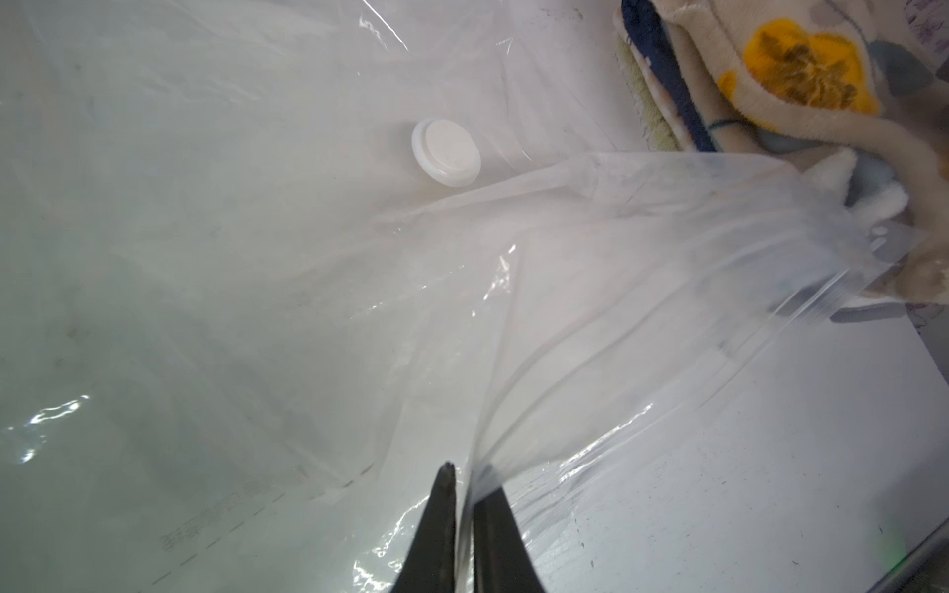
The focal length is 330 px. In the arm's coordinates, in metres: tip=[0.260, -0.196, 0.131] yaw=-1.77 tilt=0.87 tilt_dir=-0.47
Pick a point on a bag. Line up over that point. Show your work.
Bag: at (616, 257)
Where the gripper would land: (412, 451)
Error right in the picture ≈ 0.172 m
Error up in the picture ≈ 0.145 m
Picture right, in the arm's axes = (cos(yaw), sin(yaw)) = (cos(-1.77), sin(-1.77)) = (-0.198, -0.980)
Picture up, in the arm's axes = (-sin(yaw), cos(yaw)) = (0.980, -0.198)
Move = error right × picture right + error up × picture up = 0.172 × (-0.198, -0.980) + 0.145 × (0.980, -0.198) = (0.108, -0.197) m
Target = tip + move = (0.260, -0.196) + (0.108, -0.197) = (0.368, -0.393) m
Distance to move = √(0.108² + (-0.197)²) = 0.225 m
Already lined up (within 0.02 m)? 0.225 ≥ 0.02, so no
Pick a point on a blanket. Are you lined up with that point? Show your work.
Blanket: at (800, 71)
Where the gripper would land: (412, 451)
Error right in the picture ≈ 0.303 m
Error up in the picture ≈ 0.281 m
Picture right, in the arm's axes = (cos(yaw), sin(yaw)) = (cos(-1.77), sin(-1.77)) = (-0.198, -0.980)
Picture up, in the arm's axes = (-sin(yaw), cos(yaw)) = (0.980, -0.198)
Move = error right × picture right + error up × picture up = 0.303 × (-0.198, -0.980) + 0.281 × (0.980, -0.198) = (0.215, -0.353) m
Target = tip + move = (0.260, -0.196) + (0.215, -0.353) = (0.475, -0.549) m
Distance to move = √(0.215² + (-0.353)²) = 0.413 m
Lined up (within 0.02 m)? 0.413 ≥ 0.02, so no
